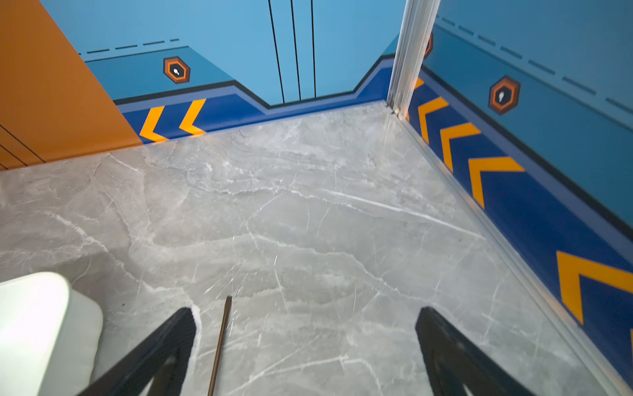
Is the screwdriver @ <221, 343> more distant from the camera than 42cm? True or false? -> False
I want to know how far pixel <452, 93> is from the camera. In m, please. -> 0.392m
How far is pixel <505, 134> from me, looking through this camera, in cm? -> 31.6cm
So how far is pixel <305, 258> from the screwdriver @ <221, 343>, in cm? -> 12.6cm
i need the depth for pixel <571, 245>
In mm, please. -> 265mm
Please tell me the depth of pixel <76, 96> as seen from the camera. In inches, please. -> 16.1in
